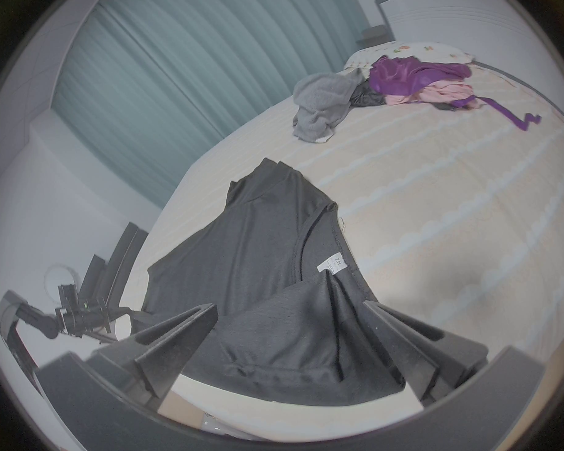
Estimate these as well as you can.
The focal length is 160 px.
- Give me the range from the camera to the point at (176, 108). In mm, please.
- around 1136 mm
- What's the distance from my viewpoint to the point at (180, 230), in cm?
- around 50 cm
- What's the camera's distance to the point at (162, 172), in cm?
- around 168 cm
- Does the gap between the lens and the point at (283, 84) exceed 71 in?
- no
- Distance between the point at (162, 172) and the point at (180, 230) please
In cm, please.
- around 179 cm
